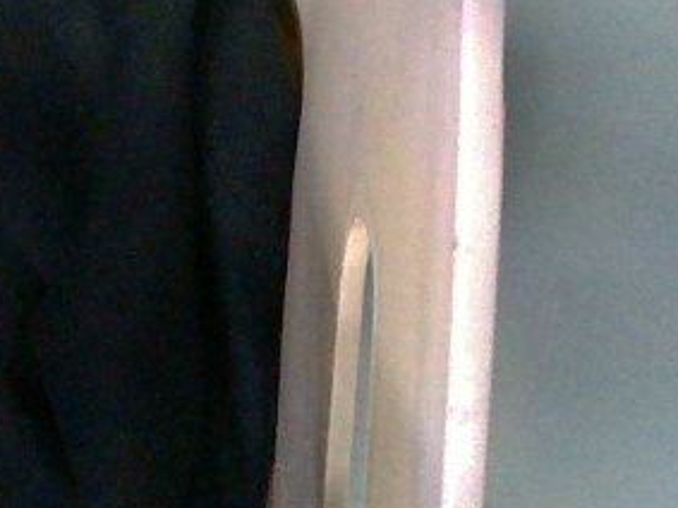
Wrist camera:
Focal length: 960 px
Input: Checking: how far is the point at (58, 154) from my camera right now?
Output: It's 204 mm away.
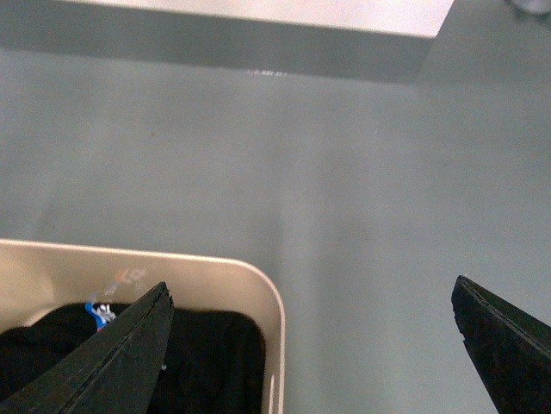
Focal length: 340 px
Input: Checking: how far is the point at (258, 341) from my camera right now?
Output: It's 410 mm away.
